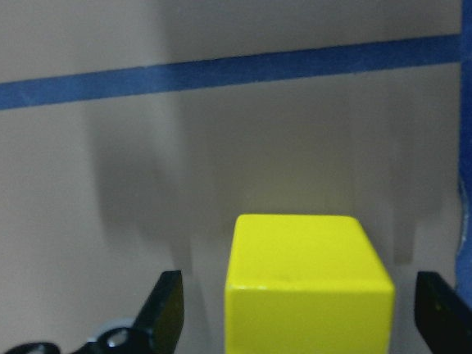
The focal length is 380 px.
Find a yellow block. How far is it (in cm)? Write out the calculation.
Pixel: (309, 288)
Opposite edges: (226, 284), (392, 284)
Size in the image = 392 − 226 = 166 px
True size ≈ 5.3 cm
Depth = focal length × true size / size in the image = 380 × 5.3 / 166 = 12.1 cm
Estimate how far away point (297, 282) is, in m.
0.122
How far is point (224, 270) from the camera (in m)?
0.179
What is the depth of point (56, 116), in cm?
15.9
